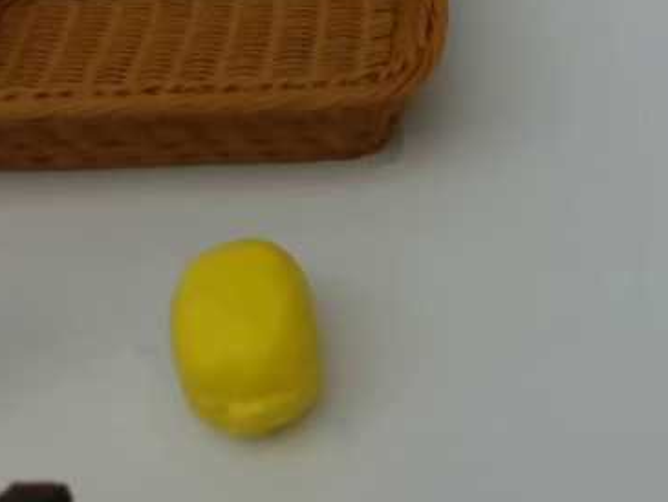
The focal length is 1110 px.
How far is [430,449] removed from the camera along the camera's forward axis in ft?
1.43

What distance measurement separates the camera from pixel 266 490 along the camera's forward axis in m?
0.44

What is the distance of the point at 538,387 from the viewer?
446 mm

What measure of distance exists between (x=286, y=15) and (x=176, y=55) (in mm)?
66

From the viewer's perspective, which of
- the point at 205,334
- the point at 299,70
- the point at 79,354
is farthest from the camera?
the point at 299,70

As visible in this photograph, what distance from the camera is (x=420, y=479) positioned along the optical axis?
0.43m

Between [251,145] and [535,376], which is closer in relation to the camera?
[535,376]

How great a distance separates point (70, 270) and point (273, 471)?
0.15 metres

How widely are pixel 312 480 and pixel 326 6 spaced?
0.31 m

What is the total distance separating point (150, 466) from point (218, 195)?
149 millimetres

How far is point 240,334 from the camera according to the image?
0.42 meters

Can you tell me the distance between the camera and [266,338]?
16.37 inches

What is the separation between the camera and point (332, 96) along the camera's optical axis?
0.49 metres

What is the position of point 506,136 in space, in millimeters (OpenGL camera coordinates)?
(85, 57, -545)

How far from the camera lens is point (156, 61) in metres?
0.63

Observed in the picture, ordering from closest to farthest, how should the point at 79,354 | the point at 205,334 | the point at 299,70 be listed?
the point at 205,334, the point at 79,354, the point at 299,70

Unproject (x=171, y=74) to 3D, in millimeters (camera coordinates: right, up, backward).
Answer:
(-88, 97, -622)

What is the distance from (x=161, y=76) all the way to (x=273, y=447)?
0.26 metres

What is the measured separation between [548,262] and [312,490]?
0.478ft

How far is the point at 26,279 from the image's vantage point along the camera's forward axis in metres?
0.53

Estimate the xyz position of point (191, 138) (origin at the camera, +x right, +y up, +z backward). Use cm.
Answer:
(-6.8, 5.4, -54.0)

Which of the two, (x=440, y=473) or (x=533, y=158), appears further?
(x=533, y=158)

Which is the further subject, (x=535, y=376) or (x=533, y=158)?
(x=533, y=158)
